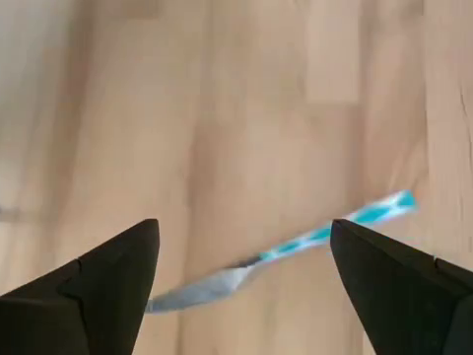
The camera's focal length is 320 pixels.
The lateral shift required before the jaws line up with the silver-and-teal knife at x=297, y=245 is 4.9 centimetres right.
